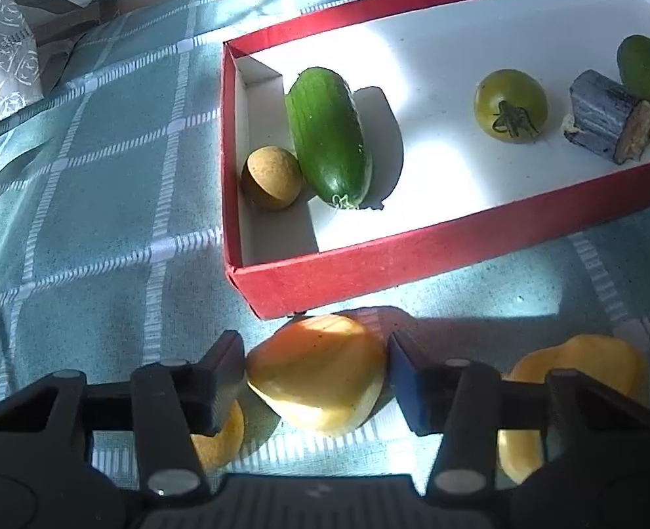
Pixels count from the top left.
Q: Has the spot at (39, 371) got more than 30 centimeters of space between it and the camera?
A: no
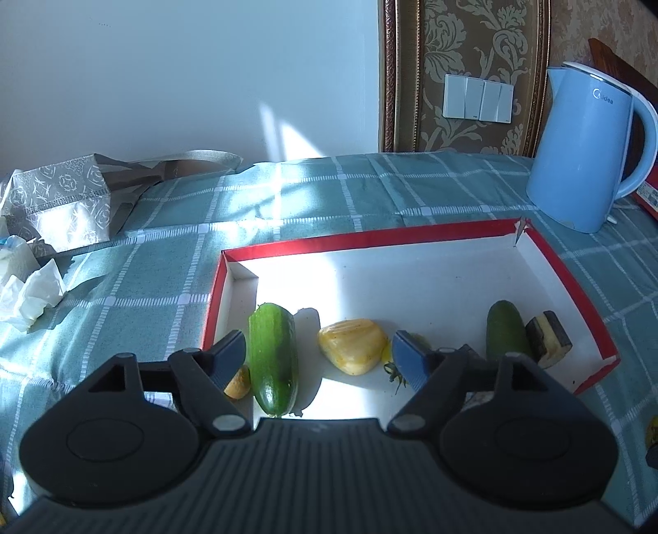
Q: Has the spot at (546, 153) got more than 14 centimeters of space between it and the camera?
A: yes
